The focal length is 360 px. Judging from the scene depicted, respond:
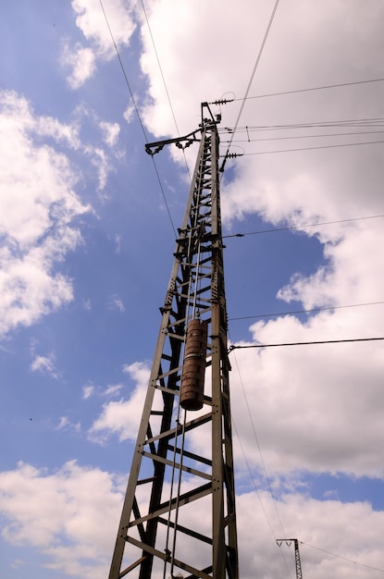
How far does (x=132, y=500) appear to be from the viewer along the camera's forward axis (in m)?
5.63

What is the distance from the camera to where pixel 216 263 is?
8500 millimetres

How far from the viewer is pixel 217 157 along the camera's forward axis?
38.3ft

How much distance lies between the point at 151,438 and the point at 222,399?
4.62 feet

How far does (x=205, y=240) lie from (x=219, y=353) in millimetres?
3290

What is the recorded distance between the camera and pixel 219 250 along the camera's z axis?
881cm

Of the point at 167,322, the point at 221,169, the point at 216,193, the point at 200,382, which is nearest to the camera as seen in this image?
the point at 200,382

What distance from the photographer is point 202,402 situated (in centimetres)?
592

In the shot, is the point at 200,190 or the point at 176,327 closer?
the point at 176,327

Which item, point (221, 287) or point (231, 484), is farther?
point (221, 287)

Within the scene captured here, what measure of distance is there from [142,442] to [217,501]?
5.39 ft

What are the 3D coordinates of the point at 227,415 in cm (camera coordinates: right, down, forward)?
(66, 238, 682)

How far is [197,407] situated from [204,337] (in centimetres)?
122

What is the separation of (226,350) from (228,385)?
0.73m

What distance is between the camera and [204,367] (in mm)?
6172

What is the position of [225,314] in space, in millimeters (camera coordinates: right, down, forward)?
(756, 556, 8227)

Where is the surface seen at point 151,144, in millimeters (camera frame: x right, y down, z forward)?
(-1463, -5202, 13023)

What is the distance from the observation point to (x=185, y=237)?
934 centimetres

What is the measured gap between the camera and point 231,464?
633cm

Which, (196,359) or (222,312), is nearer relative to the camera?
(196,359)

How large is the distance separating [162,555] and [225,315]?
15.0 feet

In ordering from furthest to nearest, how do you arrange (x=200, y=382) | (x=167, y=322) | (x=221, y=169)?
(x=221, y=169) → (x=167, y=322) → (x=200, y=382)

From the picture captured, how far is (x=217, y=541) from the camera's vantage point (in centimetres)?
486
